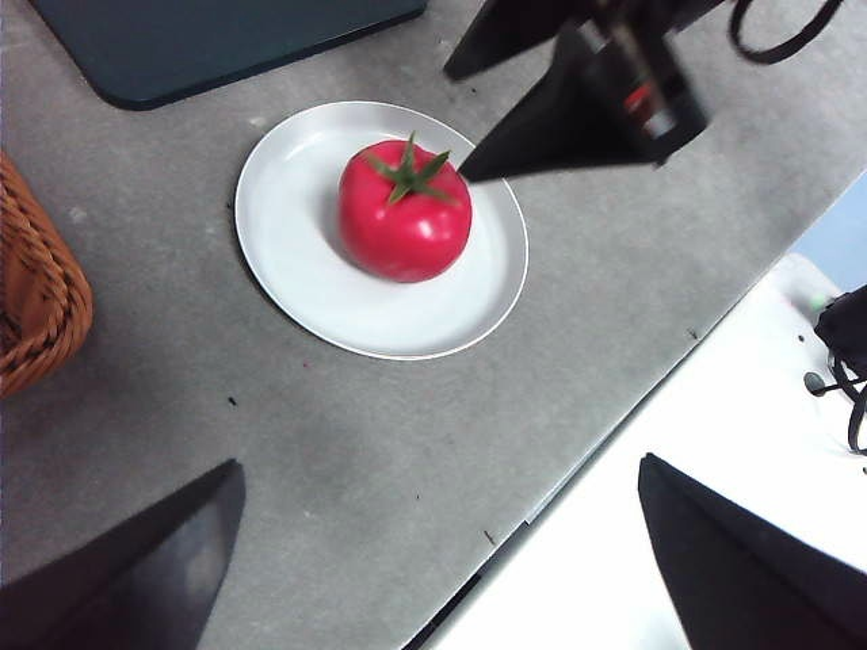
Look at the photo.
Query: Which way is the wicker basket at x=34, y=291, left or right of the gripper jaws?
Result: left
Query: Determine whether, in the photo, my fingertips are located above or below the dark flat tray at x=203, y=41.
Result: below
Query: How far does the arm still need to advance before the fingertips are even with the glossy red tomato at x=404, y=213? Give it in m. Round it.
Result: 0.23 m
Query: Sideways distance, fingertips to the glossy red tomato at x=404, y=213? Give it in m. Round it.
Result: left 0.02 m
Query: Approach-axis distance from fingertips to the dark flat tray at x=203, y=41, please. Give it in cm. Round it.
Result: 34 cm
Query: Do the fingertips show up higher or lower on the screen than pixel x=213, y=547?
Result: higher
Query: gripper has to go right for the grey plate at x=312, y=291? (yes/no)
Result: no
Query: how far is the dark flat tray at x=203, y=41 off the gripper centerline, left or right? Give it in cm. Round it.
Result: left 16 cm
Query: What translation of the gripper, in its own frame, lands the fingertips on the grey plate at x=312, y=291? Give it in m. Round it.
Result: left 0.08 m, down 0.04 m and forward 0.24 m
